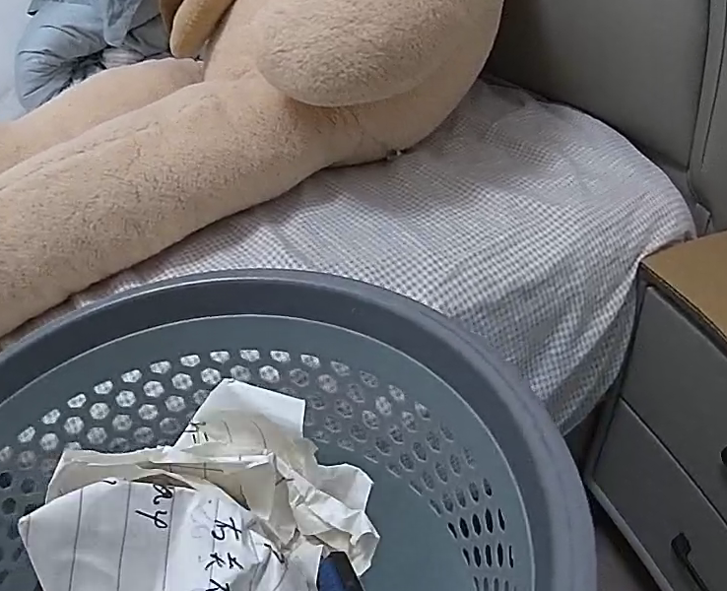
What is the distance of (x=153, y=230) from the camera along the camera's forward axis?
1.669 ft

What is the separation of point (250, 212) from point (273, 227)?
0.04 meters

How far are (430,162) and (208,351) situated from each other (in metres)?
0.44

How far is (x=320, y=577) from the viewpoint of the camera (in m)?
0.10

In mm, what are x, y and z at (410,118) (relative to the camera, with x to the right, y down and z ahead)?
(55, -184, 614)

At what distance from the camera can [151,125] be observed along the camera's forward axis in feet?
1.71

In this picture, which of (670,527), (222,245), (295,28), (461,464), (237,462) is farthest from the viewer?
(670,527)

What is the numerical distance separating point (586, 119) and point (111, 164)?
572 mm

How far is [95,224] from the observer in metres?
0.48

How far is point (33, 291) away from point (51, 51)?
0.72 metres

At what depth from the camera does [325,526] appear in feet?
0.38

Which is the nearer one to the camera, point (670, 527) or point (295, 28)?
point (295, 28)

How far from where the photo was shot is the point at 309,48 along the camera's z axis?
45.3 centimetres

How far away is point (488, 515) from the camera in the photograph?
0.673ft

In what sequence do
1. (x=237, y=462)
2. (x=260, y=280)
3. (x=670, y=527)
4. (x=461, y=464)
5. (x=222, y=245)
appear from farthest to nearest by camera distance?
1. (x=670, y=527)
2. (x=222, y=245)
3. (x=260, y=280)
4. (x=461, y=464)
5. (x=237, y=462)

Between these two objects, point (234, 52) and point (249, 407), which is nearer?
point (249, 407)

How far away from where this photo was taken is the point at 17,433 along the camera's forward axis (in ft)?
0.79

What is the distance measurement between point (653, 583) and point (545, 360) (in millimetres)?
445

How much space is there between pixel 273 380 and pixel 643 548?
610 millimetres

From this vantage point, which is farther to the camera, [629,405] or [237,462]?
[629,405]

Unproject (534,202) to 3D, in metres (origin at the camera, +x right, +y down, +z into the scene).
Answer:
(0.169, -0.095, 0.574)

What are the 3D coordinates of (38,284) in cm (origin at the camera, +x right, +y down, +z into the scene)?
(-26.8, -1.8, 45.8)

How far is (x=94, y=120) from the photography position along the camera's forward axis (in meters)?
0.68
